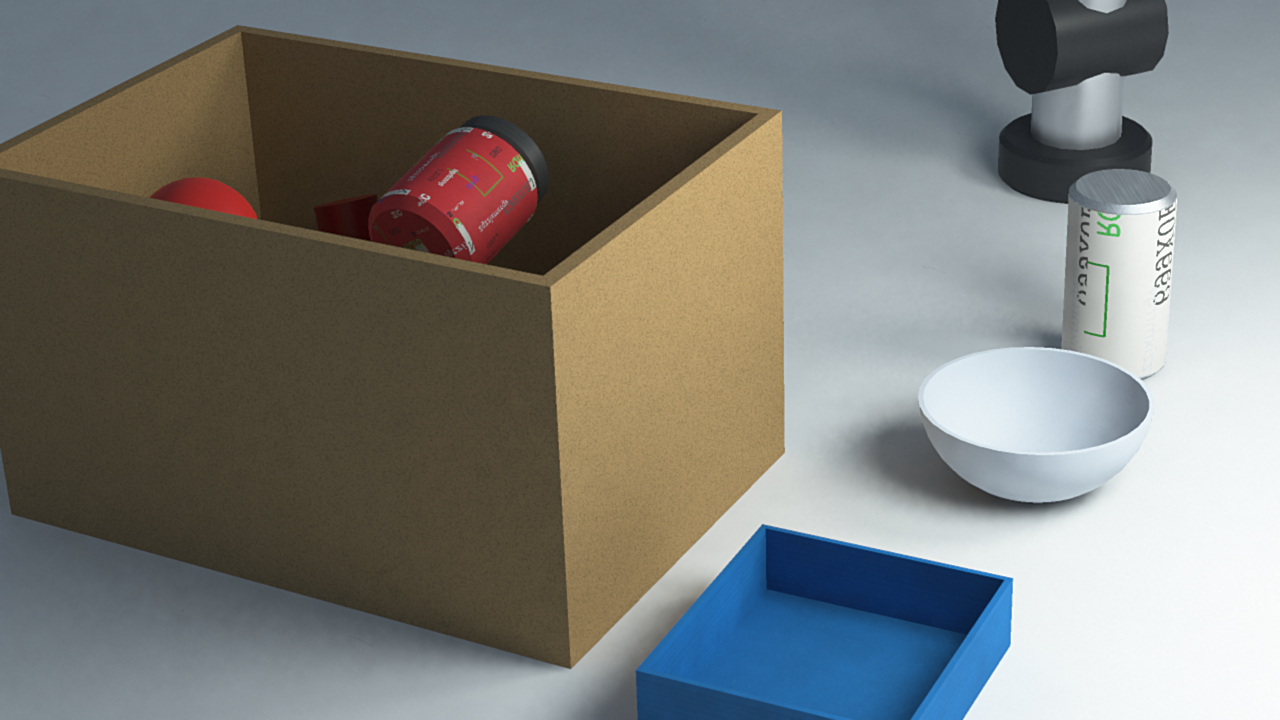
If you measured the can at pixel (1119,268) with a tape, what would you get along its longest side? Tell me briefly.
Looks like 0.12 metres.
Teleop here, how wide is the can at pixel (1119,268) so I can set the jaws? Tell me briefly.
Roughly 0.06 metres.
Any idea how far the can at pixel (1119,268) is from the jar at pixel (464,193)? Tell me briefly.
About 0.42 metres.
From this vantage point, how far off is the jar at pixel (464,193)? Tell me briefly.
Maybe 1.39 metres.
